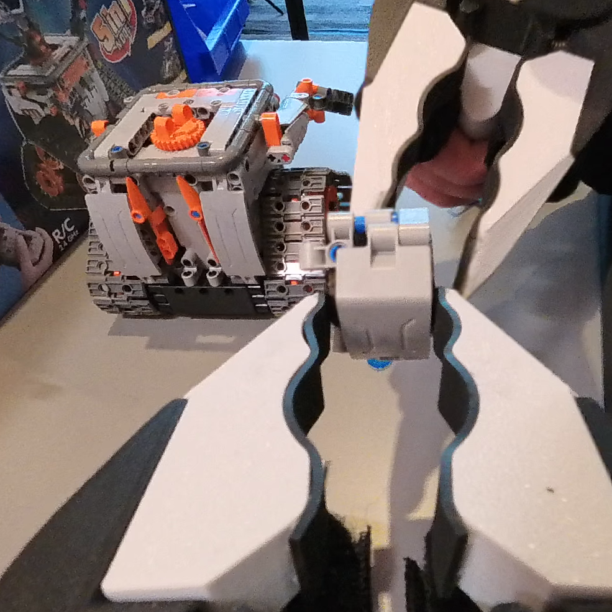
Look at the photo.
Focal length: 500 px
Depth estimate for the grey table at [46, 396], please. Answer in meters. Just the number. 0.332
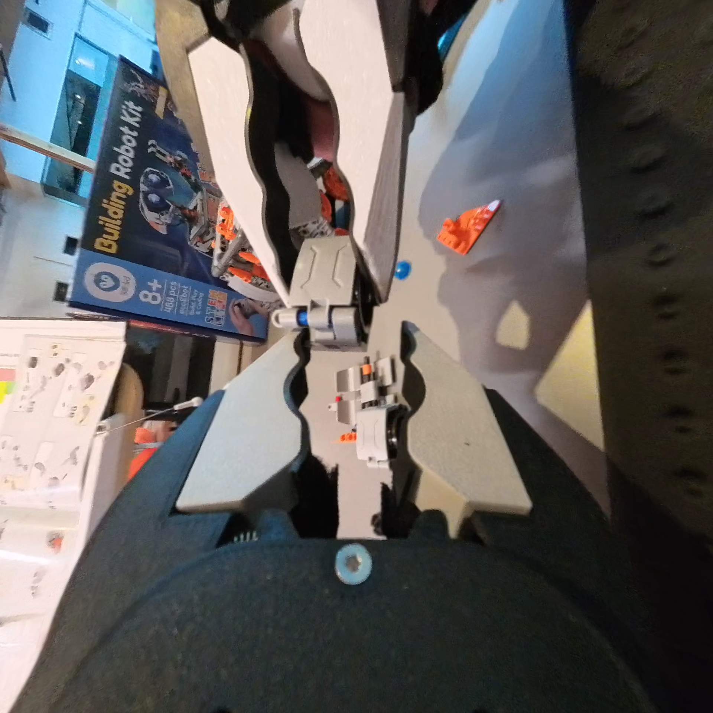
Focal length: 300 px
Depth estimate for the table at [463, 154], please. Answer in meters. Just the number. 0.228
